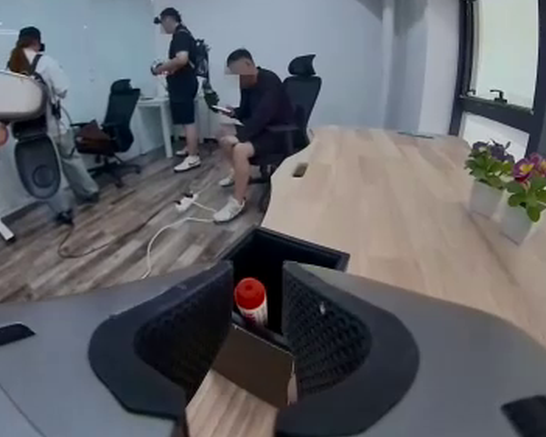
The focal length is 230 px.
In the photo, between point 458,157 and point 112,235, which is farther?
point 112,235

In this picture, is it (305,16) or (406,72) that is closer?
(406,72)

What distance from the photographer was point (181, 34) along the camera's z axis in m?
1.704

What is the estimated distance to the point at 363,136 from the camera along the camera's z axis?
97.6cm

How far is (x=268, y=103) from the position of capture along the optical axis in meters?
1.460

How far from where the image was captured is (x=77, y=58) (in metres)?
1.564

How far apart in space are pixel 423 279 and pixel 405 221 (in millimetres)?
145

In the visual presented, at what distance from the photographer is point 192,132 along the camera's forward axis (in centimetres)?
240.2

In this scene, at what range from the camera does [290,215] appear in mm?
445

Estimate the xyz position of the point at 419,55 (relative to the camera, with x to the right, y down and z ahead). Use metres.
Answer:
(1.149, -1.147, 1.329)

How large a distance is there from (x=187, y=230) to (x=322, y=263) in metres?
1.532

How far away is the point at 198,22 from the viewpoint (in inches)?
88.90

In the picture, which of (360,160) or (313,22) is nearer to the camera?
(360,160)

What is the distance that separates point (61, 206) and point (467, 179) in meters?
2.428

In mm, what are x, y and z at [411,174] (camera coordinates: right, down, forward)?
(382, -102, 594)

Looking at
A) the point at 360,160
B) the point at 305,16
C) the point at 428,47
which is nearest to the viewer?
the point at 360,160

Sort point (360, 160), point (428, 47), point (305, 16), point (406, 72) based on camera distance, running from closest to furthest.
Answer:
point (360, 160) → point (428, 47) → point (406, 72) → point (305, 16)

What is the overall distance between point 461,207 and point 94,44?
3203mm

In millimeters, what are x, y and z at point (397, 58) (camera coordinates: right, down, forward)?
(1231, -1433, 1738)

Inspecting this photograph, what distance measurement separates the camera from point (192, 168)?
250.0 centimetres

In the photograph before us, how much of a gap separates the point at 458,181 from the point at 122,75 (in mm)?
3263

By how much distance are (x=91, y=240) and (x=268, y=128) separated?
1.459 metres

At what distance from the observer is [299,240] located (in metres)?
0.194
